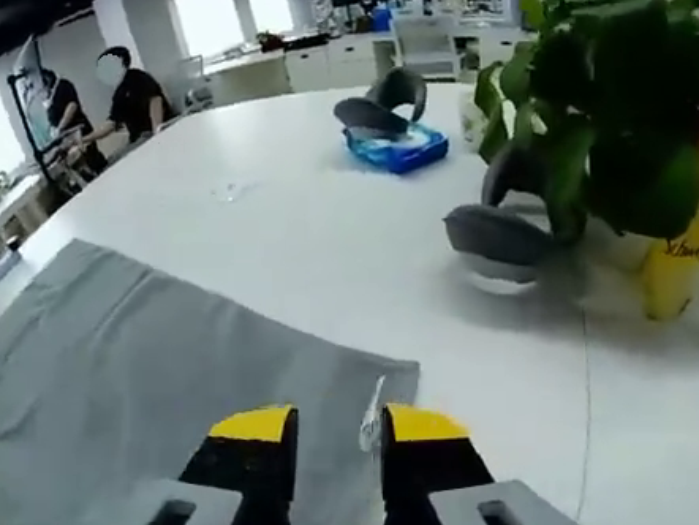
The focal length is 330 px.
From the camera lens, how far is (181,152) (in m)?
0.74

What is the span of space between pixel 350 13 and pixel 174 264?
5882mm

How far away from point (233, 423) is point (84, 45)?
5605mm

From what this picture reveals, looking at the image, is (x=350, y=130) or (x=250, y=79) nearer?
(x=350, y=130)

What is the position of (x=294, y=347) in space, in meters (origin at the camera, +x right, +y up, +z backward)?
(-0.044, -0.069, -0.265)

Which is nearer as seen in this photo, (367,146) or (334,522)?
(334,522)

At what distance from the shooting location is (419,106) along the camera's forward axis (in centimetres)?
48.4

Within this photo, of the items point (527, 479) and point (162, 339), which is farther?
point (162, 339)

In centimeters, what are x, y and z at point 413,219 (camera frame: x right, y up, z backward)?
(7.1, 4.8, -36.6)

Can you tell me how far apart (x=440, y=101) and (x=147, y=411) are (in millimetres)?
752

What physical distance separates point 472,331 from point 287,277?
18.3 cm

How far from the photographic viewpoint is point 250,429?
0.09 m

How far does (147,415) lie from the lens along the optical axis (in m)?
0.23

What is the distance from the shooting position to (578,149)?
7.20 inches

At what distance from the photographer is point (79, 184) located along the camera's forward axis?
181.0 cm

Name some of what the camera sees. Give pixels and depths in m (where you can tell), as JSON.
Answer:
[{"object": "small white tag", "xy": [367, 419], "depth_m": 0.210}, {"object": "potted plant", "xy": [627, 81]}, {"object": "white table", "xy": [326, 230], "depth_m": 0.376}, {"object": "grey towel", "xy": [170, 381], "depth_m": 0.251}]

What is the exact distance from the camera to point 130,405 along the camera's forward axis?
0.23 metres

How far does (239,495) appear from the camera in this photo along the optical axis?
0.06 metres
